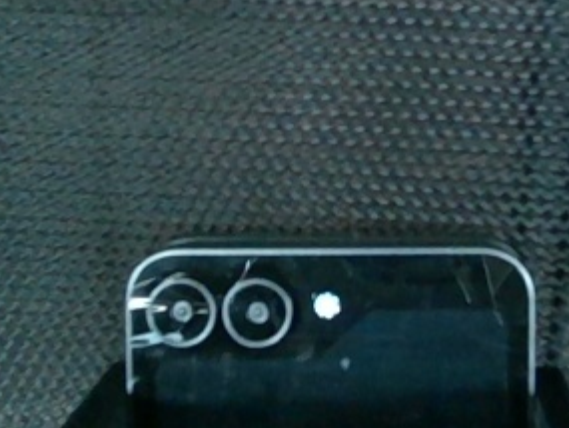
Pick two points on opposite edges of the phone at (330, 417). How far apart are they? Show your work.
Physical size ≈ 7.2 cm
Edge pixels: (130, 417), (530, 417)
Size in pixels = 530 - 130 = 400 px
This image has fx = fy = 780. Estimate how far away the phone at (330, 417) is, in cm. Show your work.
Depth = focal length · physical size / size in pixels = 780 · 7.2 / 400 = 14.0 cm
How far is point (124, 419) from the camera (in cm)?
13.9
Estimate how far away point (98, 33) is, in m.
0.26
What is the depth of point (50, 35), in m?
0.26
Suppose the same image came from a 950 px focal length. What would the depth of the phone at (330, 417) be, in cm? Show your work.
Depth = focal length · physical size / size in pixels = 950 · 7.2 / 400 = 17.1 cm
